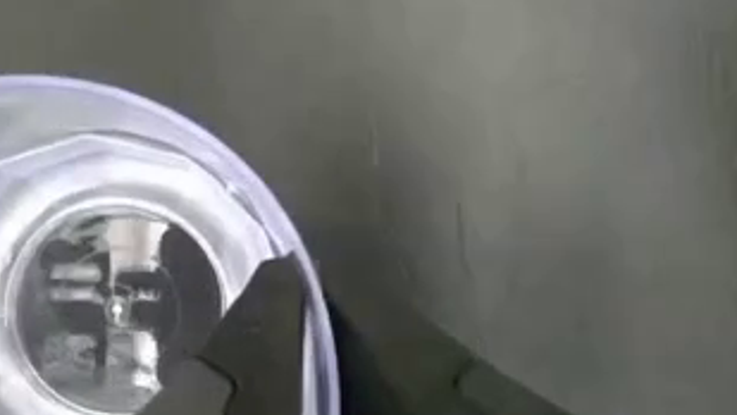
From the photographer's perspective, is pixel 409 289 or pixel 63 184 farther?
pixel 409 289

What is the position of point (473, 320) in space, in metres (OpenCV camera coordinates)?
(0.020, 0.023, 0.164)

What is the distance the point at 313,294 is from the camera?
0.307 feet

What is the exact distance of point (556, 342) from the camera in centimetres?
16.5

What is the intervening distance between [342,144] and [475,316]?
4.4 centimetres

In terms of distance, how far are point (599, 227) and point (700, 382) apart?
35mm

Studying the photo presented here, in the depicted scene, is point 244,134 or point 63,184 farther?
point 244,134

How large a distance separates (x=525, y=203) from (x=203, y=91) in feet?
0.229

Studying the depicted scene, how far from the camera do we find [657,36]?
0.535 ft

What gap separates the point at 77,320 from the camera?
0.147m

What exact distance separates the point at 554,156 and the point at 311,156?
0.049 meters

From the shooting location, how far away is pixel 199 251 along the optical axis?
15.2 cm

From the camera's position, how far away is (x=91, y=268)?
147mm

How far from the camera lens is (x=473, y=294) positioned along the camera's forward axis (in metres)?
0.164

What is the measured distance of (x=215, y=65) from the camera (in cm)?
16.0

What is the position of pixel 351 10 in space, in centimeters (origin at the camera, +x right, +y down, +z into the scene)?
(-0.4, -4.1, 16.0)

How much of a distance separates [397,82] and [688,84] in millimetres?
56

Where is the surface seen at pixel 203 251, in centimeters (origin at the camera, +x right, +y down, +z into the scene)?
(-3.3, 0.9, 15.2)

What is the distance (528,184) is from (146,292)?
3.13 inches

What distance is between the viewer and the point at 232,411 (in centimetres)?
6.4
